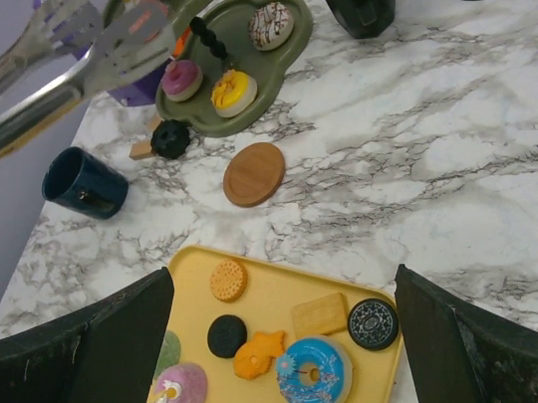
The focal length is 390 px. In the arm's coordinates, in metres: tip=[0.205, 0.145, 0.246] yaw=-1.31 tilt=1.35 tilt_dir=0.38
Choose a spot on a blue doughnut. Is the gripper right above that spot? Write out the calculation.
Blue doughnut: pixel (321, 354)
Spot straight below the gripper: (416, 355)
Error right in the image ≈ -0.074 m
Error up in the image ≈ 0.002 m
Image right, in the arm's axes = (cos(yaw), sin(yaw)) = (cos(-1.31), sin(-1.31)) = (0.258, -0.966)
Image up, in the arm's axes = (-sin(yaw), cos(yaw)) = (0.966, 0.258)
Move = error right × image right + error up × image up = -0.074 × (0.258, -0.966) + 0.002 × (0.966, 0.258) = (-0.017, 0.072) m
New position = tip + move = (0.205, 0.145) + (-0.017, 0.072) = (0.188, 0.217) m
Length of the move = √((-0.017)² + 0.072²) = 0.074 m
Lined up (within 0.02 m)? 0.074 ≥ 0.02, so no
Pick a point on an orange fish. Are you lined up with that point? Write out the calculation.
Orange fish: pixel (252, 359)
Spot straight below the gripper: (416, 355)
Error right in the image ≈ -0.156 m
Error up in the image ≈ 0.005 m
Image right, in the arm's axes = (cos(yaw), sin(yaw)) = (cos(-1.31), sin(-1.31)) = (0.258, -0.966)
Image up, in the arm's axes = (-sin(yaw), cos(yaw)) = (0.966, 0.258)
Move = error right × image right + error up × image up = -0.156 × (0.258, -0.966) + 0.005 × (0.966, 0.258) = (-0.035, 0.152) m
New position = tip + move = (0.205, 0.145) + (-0.035, 0.152) = (0.170, 0.297) m
Length of the move = √((-0.035)² + 0.152²) = 0.156 m
Lined up (within 0.02 m)? 0.156 ≥ 0.02, so no
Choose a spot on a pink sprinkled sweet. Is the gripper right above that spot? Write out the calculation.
Pink sprinkled sweet: pixel (181, 382)
Spot straight below the gripper: (416, 355)
Error right in the image ≈ -0.233 m
Error up in the image ≈ -0.015 m
Image right, in the arm's axes = (cos(yaw), sin(yaw)) = (cos(-1.31), sin(-1.31)) = (0.258, -0.966)
Image up, in the arm's axes = (-sin(yaw), cos(yaw)) = (0.966, 0.258)
Move = error right × image right + error up × image up = -0.233 × (0.258, -0.966) + (-0.015) × (0.966, 0.258) = (-0.075, 0.221) m
New position = tip + move = (0.205, 0.145) + (-0.075, 0.221) = (0.130, 0.366) m
Length of the move = √((-0.075)² + 0.221²) = 0.233 m
Lined up (within 0.02 m)? 0.233 ≥ 0.02, so no
